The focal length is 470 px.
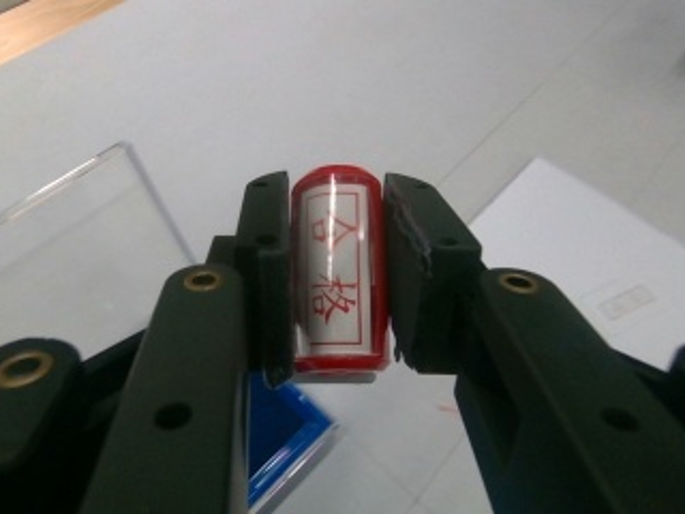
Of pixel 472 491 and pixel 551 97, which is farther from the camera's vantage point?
pixel 551 97

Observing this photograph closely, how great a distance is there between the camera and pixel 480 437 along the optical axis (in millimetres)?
79

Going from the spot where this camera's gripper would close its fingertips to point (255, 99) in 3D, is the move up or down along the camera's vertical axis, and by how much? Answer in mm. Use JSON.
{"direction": "up", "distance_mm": 103}

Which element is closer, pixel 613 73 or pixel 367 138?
pixel 367 138

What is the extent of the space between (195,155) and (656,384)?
26.6 cm

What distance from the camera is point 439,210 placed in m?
0.097

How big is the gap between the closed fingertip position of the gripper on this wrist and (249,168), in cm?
18.9

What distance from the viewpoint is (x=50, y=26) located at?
0.364 m

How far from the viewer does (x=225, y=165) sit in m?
0.282

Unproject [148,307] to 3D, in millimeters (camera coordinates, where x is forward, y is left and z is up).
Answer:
(230, 99, -26)

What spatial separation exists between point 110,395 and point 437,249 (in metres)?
0.059

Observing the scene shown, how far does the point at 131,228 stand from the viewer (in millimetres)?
253

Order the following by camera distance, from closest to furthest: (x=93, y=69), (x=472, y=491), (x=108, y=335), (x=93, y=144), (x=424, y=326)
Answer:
1. (x=424, y=326)
2. (x=472, y=491)
3. (x=108, y=335)
4. (x=93, y=144)
5. (x=93, y=69)

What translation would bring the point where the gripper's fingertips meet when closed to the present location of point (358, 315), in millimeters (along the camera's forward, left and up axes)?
(-7, -8, -17)

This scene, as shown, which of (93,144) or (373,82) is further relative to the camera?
(373,82)

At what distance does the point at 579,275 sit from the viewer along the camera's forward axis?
0.255 meters

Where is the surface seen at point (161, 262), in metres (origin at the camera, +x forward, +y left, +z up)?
(0.243, 0.098, -0.003)

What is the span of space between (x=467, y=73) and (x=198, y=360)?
333 millimetres

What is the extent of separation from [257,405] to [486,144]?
21.6 centimetres

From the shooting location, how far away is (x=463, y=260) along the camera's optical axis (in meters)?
0.084

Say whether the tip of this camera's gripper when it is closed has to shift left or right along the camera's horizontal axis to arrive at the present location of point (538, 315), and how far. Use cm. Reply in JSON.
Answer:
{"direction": "right", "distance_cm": 3.4}

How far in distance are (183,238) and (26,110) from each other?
158mm

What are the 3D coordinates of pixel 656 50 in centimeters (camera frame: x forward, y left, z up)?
(37.0, -23.6, 15.6)

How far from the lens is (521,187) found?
28.5 centimetres

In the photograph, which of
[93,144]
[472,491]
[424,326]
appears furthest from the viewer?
[93,144]

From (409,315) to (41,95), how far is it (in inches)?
12.94

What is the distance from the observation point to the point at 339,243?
0.103 m
